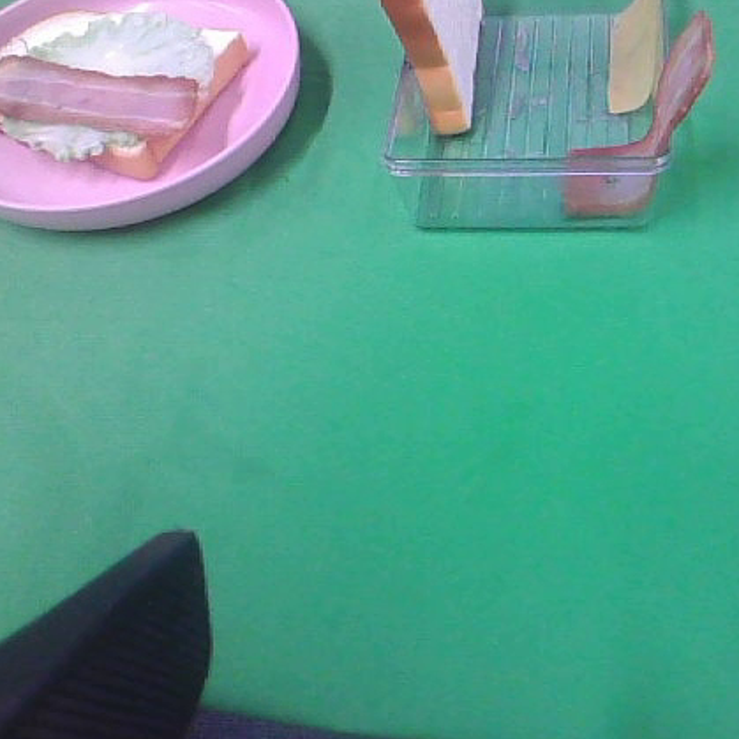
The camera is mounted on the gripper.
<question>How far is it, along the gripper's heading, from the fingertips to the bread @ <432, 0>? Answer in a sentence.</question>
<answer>The approach-axis offset between the TCP and the bread @ <432, 0> is 35.2 centimetres.</answer>
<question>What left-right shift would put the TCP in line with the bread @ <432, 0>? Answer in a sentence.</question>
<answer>The left/right displacement of the bread @ <432, 0> relative to the tool tip is 2.5 centimetres to the left.</answer>
